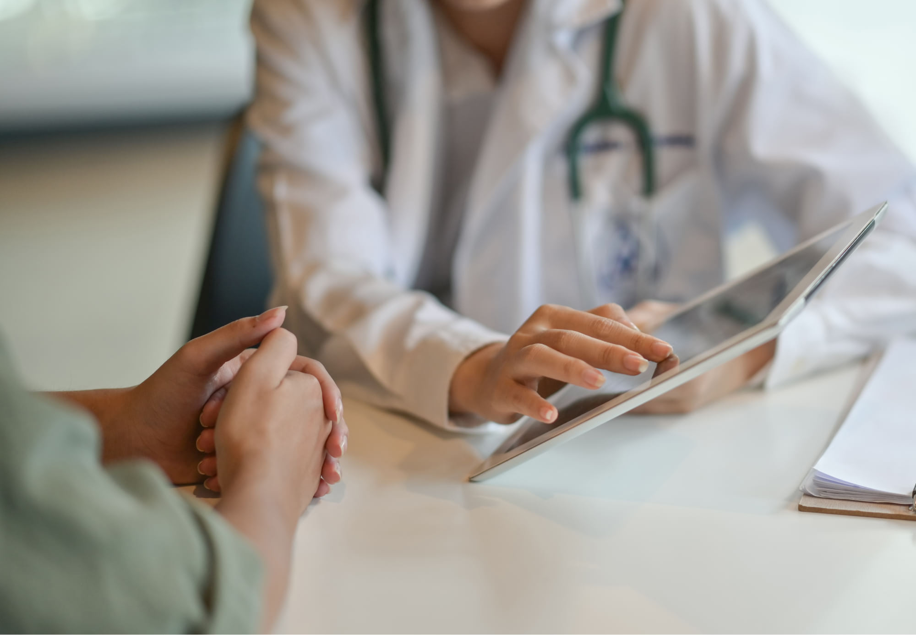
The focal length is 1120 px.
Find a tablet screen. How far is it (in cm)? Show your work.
Position in the image: (698, 331)
Opposite edges: (503, 449), (846, 226)
Span in the image = √((846 − 503)² + (449 − 226)²) = 409 px
Actual span ≈ 23.2 cm
Distance from the camera = focal length × actual span ÷ span in the image = 1120 × 23.2 ÷ 409 = 63.5 cm
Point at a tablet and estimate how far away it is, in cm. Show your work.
Position in the image: (696, 339)
Opposite edges: (472, 478), (886, 207)
Span in the image = √((886 − 472)² + (478 − 207)²) = 495 px
Actual span ≈ 26.9 cm
Distance from the camera = focal length × actual span ÷ span in the image = 1120 × 26.9 ÷ 495 = 60.9 cm
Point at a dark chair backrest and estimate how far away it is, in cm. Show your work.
Position in the image: (236, 247)
Opposite edges: (225, 322), (251, 134)
Span in the image = √((251 − 225)² + (322 − 134)²) = 190 px
Actual span ≈ 17.9 cm
Distance from the camera = focal length × actual span ÷ span in the image = 1120 × 17.9 ÷ 190 = 105.5 cm
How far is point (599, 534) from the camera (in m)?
0.582
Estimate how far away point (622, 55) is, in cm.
96.4
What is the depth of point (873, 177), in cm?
85.3
